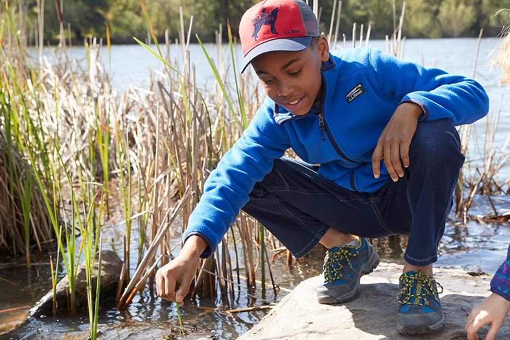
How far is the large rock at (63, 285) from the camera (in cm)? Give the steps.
Endpoints: (29, 316), (121, 259)
Actual size ≈ 41.9 cm
Size in the image = √((121 - 29)² + (316 - 259)²) = 108 px
Focal length ≈ 710 px
Depth = focal length × actual size / size in the image = 710 × 41.9 / 108 = 275.5 cm
